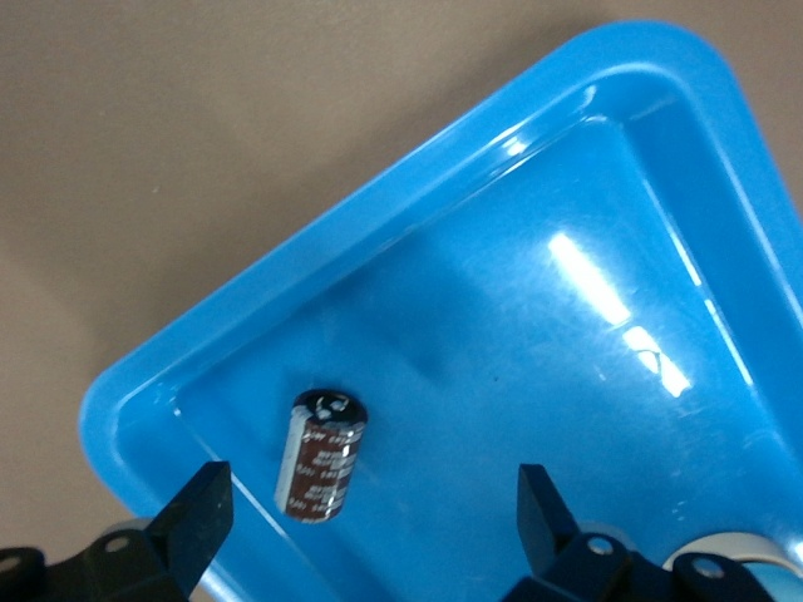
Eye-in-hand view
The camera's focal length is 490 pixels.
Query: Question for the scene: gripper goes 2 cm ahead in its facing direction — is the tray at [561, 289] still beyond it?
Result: yes
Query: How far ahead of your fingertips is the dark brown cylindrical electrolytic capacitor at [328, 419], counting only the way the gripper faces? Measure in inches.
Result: 0.9 in
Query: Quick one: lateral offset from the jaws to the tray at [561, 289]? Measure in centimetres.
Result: right 7.1 cm
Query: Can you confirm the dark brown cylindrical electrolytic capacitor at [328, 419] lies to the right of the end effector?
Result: no
